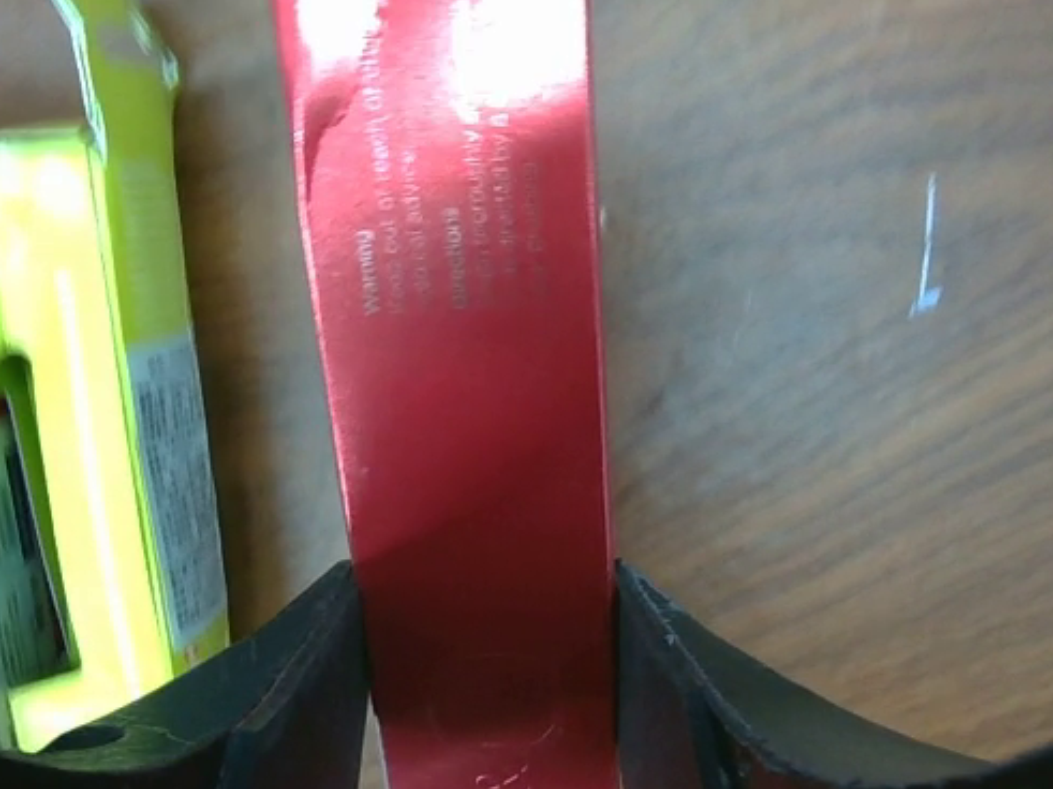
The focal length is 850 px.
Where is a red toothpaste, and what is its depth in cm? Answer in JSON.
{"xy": [436, 65], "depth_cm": 10.5}
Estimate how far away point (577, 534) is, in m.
0.125
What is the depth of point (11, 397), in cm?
15.4
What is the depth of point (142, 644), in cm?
14.9
